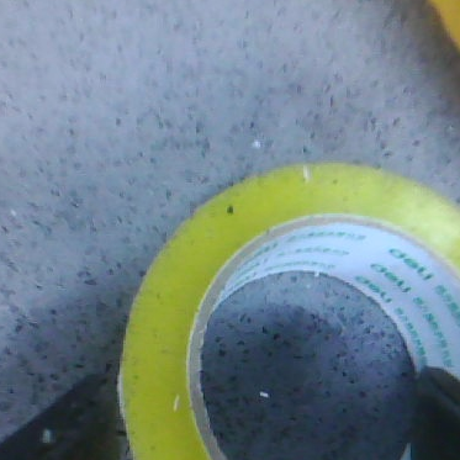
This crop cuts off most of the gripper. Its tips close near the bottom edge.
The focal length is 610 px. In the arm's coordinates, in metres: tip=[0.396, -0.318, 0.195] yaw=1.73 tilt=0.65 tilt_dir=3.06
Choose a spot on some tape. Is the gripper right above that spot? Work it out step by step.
Tape: pixel (366, 227)
Spot straight below the gripper: (213, 441)
Error right in the image ~ 0.032 m
Error up in the image ~ 0.055 m
Image right, in the arm's axes = (cos(yaw), sin(yaw)) = (cos(1.73), sin(1.73)) = (-0.159, 0.987)
Image up, in the arm's axes = (-sin(yaw), cos(yaw)) = (-0.987, -0.159)
Move = error right * image right + error up * image up = 0.032 * (-0.159, 0.987) + 0.055 * (-0.987, -0.159) = (-0.059, 0.023) m
Target = tip + move = (0.396, -0.318) + (-0.059, 0.023) = (0.337, -0.295) m
Length of the move = sqrt((-0.059)**2 + 0.023**2) = 0.063 m
Lined up (within 0.02 m)? 0.063 >= 0.02, so no
